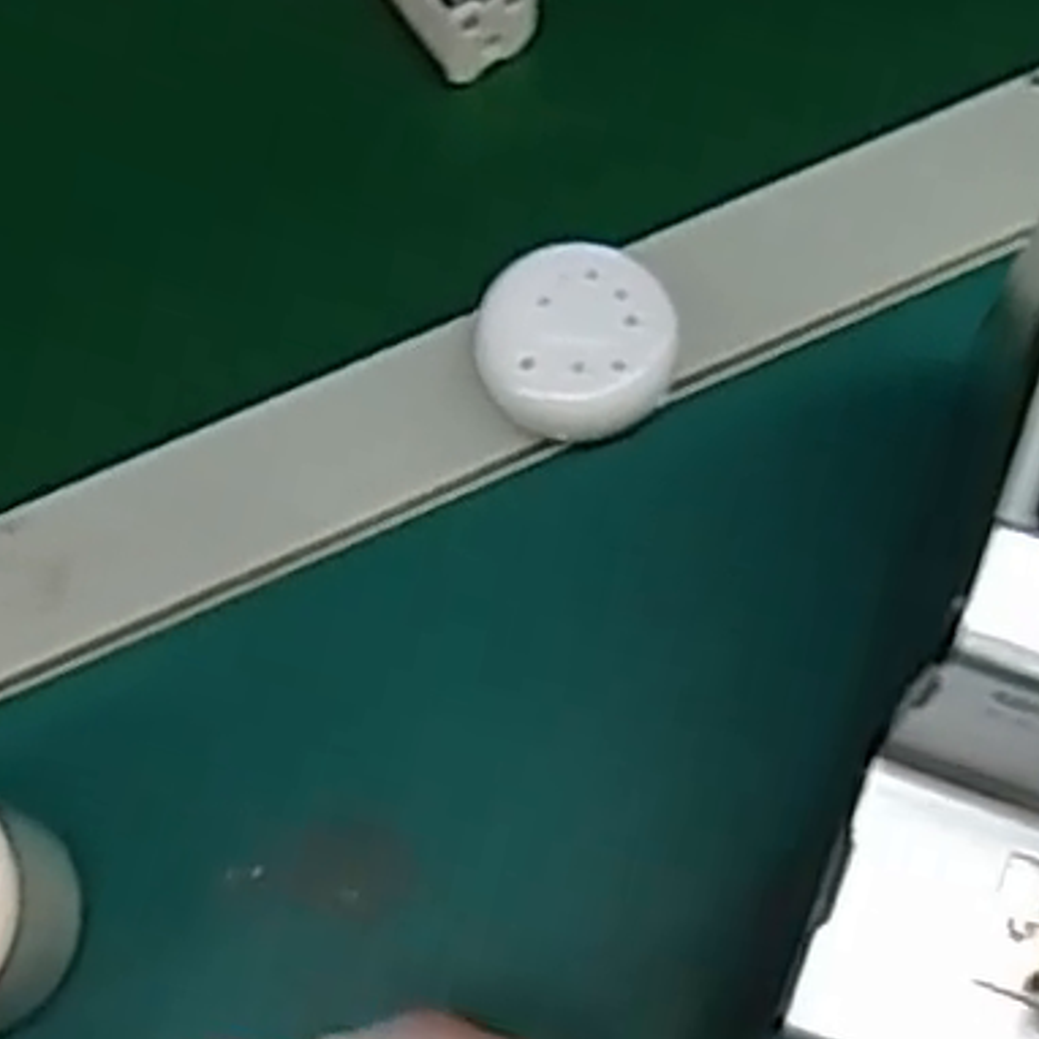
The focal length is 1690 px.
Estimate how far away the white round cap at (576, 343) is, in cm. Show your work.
Opposite edges: (471, 343), (681, 343)
Physical size ≈ 5.1 cm
Size in the image = 681 - 471 = 210 px
Distance from the camera = focal length · physical size / size in the image = 1690 · 5.1 / 210 = 41.0 cm
